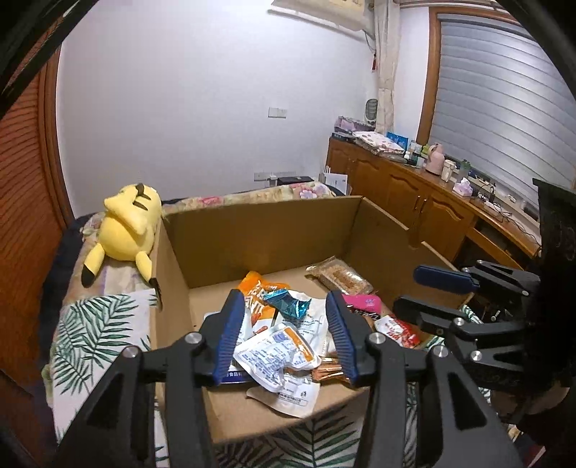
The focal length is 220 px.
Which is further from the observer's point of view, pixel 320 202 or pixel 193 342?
pixel 320 202

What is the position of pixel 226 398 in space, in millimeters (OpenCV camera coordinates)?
(-63, 166, 182)

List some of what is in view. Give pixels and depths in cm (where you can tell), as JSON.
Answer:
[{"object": "pink packet", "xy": [364, 301], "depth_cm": 28.7}, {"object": "orange packet", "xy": [257, 284], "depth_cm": 31.1}, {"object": "yellow plush toy", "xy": [126, 223], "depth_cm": 60.2}, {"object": "red-and-white packet", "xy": [400, 329], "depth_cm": 24.5}, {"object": "clear biscuit pack", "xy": [342, 275]}, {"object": "leaf-print bedcover", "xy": [97, 324]}]

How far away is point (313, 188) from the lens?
52.35 inches

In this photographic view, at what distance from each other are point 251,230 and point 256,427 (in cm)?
24.1

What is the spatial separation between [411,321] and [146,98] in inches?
75.29

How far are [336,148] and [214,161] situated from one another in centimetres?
115.6

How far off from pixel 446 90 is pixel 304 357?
2.13 meters

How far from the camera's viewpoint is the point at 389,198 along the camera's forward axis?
5.064ft

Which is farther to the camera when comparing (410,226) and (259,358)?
(410,226)

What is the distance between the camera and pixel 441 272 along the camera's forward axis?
146 mm

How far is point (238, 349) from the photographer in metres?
0.20

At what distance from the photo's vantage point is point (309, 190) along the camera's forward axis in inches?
51.58

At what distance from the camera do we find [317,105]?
1800 mm

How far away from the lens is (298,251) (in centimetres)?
35.2

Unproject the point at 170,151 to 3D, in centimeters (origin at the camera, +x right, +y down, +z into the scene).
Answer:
(-93.7, -71.7, 151.2)

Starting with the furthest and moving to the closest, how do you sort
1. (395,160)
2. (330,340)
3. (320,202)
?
(395,160) > (320,202) > (330,340)

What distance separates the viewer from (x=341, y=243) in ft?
1.26
